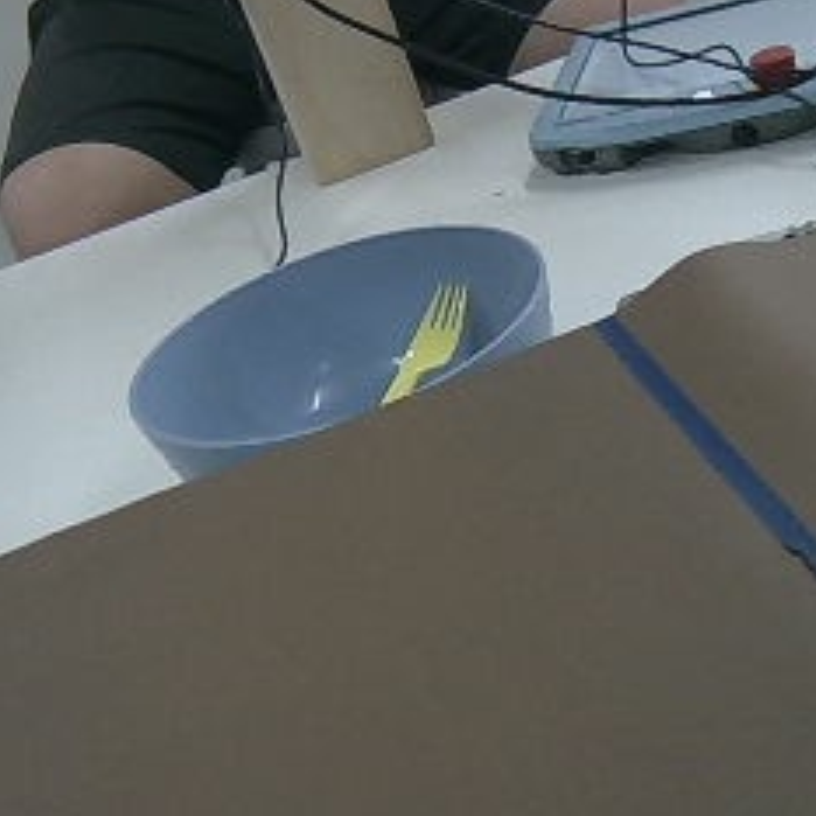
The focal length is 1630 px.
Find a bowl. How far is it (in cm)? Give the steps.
Location: (299, 348)
Edge pixels: (133, 416), (536, 254)
Apparent size = √((536 - 133)² + (416 - 254)²) = 434 px
Physical size ≈ 19.5 cm
Distance from the camera = focal length × physical size / apparent size = 1630 × 19.5 / 434 = 73.2 cm
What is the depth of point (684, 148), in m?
1.04
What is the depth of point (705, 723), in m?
0.44
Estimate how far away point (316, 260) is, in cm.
80.7
